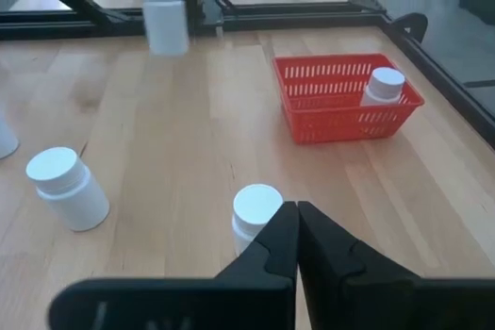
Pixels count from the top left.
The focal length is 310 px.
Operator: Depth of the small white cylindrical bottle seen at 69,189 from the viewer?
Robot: About 24.5 centimeters from the camera.
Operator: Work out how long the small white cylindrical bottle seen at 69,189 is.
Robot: around 7.7 centimeters
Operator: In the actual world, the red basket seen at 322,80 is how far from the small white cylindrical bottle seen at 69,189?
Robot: Best guess: 32.1 centimeters.
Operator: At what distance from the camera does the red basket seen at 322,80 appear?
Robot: I'd say 41.6 centimeters.
